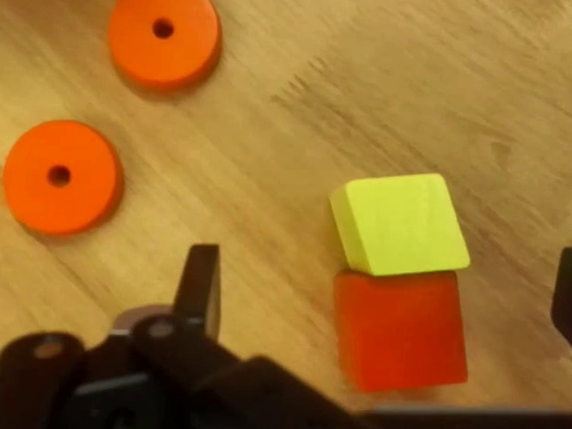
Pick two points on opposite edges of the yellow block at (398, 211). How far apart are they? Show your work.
True size ~ 2.7 cm
Opposite edges: (396, 177), (403, 273)
Apparent size = sqrt((403 - 396)**2 + (273 - 177)**2) = 96 px
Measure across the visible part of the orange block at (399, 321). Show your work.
True size ~ 3.2 cm
Opposite edges: (396, 276), (405, 389)
Apparent size = sqrt((405 - 396)**2 + (389 - 276)**2) = 113 px
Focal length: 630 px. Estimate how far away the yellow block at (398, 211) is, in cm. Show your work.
Distance from the camera = focal length * true size / apparent size = 630 * 2.7 / 96 = 17.7 cm
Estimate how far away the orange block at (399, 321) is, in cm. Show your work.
Distance from the camera = focal length * true size / apparent size = 630 * 3.2 / 113 = 17.8 cm
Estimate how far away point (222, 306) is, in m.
0.21
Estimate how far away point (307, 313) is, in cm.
20.9
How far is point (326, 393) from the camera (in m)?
0.21
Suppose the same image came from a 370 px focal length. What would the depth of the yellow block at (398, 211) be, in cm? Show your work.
Distance from the camera = focal length * true size / apparent size = 370 * 2.7 / 96 = 10.4 cm
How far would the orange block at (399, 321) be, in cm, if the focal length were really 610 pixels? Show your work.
Distance from the camera = focal length * true size / apparent size = 610 * 3.2 / 113 = 17.3 cm
